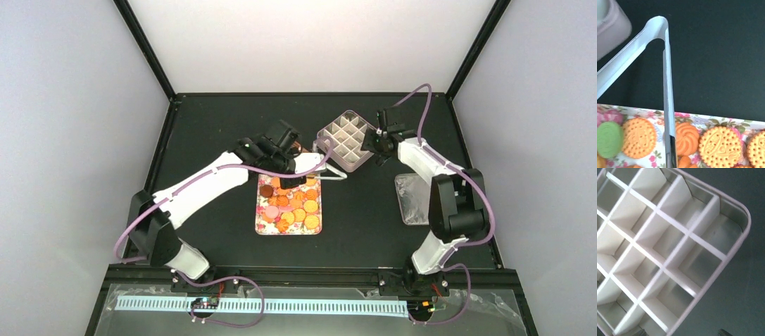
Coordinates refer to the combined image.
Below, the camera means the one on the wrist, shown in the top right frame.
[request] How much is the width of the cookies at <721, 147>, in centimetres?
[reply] 4.8 centimetres.
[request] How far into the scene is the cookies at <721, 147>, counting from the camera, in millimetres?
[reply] 259 millimetres.
